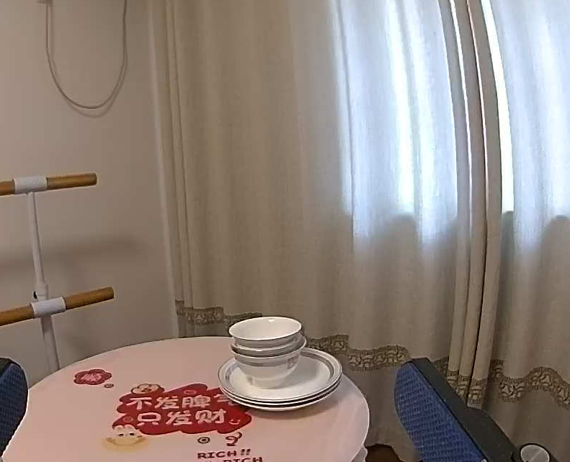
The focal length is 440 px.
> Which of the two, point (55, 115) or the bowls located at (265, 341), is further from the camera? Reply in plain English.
Point (55, 115) is more distant.
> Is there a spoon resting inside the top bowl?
No, none is visible.
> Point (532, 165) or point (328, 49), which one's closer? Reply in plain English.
That would be point (532, 165).
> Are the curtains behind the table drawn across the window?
Yes, the curtains hang across the window with light showing through them.
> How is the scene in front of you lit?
Soft daylight comes through the curtains on the right, leaving the rest of the room dimmer.
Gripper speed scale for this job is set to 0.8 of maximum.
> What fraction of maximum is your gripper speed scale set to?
0.8 of maximum
